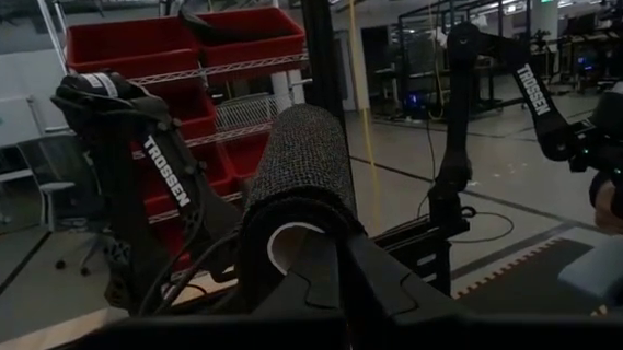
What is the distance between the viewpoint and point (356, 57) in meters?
5.13

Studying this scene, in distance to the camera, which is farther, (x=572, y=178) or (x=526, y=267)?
(x=572, y=178)

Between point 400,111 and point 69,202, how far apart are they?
4642mm

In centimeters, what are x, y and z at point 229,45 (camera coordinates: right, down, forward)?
(-41.9, -66.3, 182.9)

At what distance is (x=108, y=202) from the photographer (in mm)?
485

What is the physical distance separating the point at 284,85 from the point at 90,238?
8.408 feet

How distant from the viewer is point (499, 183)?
3.09m

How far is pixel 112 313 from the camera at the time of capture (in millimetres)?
650

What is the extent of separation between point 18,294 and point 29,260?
737 mm

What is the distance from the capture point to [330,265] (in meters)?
0.08

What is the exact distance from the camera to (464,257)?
2061 mm

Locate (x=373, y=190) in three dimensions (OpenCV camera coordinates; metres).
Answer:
(0.597, 0.153, 3.388)

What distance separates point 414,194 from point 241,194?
1.76 meters

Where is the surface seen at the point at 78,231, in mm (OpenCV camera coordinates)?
(-1888, 457, 2850)

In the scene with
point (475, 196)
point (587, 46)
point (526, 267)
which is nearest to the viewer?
point (526, 267)

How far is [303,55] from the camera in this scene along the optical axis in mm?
2048

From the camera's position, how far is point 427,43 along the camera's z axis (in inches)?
212.71

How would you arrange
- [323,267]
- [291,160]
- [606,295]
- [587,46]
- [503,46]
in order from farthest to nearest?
[587,46] → [606,295] → [503,46] → [291,160] → [323,267]

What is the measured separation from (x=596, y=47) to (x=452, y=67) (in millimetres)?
5534

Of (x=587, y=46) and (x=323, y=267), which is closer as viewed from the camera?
(x=323, y=267)

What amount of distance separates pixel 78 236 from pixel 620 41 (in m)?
6.79

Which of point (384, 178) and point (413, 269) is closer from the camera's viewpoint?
point (413, 269)

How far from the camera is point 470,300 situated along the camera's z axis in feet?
5.52
